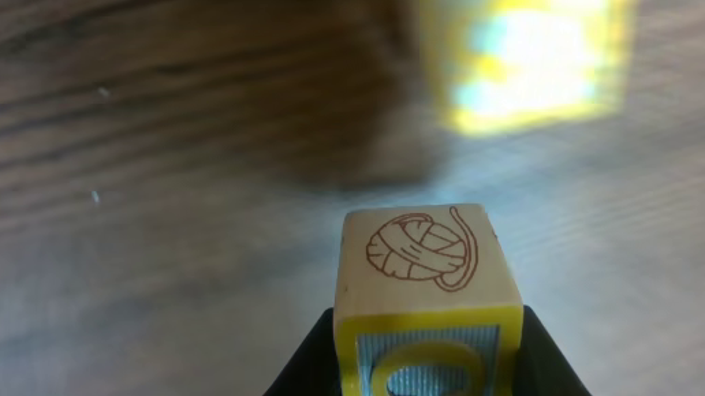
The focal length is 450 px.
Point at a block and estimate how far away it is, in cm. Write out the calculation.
Pixel: (426, 298)
Edges: (335, 312), (522, 312)
Size in pixels = 522 - 335 = 187 px
Real size ≈ 3.0 cm
Distance = focal length · real size / size in pixels = 450 · 3.0 / 187 = 7.2 cm
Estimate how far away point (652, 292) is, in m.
0.146
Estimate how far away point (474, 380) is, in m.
0.075
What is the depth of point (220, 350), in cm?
13.0
